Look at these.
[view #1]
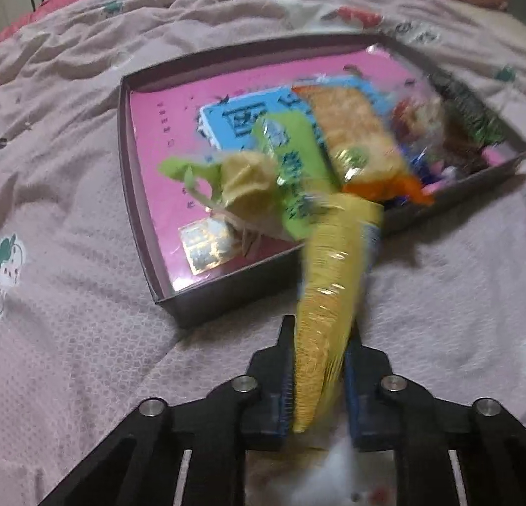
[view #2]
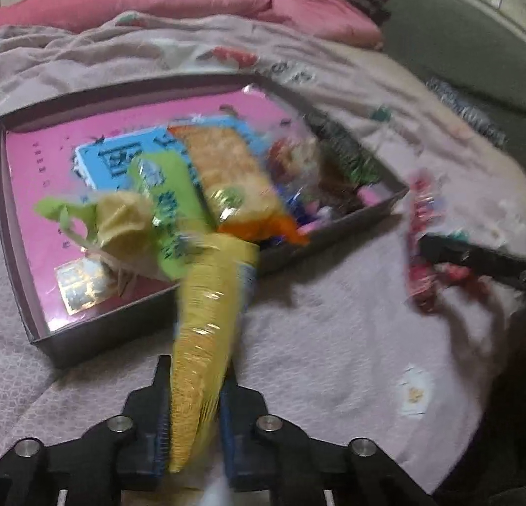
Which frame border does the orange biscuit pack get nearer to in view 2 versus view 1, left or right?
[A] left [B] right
A
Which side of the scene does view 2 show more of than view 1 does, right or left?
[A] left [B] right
B
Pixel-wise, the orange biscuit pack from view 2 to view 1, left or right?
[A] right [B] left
A
